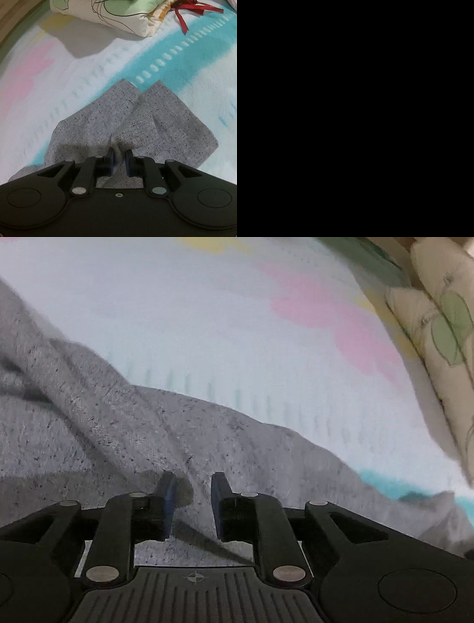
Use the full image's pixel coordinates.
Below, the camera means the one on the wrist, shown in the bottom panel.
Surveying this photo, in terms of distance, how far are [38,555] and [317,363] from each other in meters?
0.381

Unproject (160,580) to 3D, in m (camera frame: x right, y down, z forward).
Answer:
(-0.015, 0.032, 0.060)

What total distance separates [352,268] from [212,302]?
57.1 centimetres

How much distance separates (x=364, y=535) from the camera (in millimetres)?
83

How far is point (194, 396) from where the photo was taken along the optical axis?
0.905 feet

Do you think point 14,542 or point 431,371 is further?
point 431,371

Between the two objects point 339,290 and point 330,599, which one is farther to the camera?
point 339,290

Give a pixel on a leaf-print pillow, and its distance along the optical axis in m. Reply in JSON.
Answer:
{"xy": [466, 362], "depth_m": 0.501}

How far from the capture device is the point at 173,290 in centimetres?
34.7

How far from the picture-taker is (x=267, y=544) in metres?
0.075

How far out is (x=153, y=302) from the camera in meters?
0.319

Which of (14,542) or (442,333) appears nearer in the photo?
(14,542)

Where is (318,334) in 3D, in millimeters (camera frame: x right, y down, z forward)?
(120, -133, 434)

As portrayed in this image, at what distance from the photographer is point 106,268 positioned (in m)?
0.317

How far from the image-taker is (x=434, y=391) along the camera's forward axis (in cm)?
55.2

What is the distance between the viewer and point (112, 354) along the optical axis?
259mm

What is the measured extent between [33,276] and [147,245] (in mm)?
177

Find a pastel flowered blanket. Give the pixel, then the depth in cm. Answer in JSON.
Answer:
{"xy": [199, 294], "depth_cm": 36.3}

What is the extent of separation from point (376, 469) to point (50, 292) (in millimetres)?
394
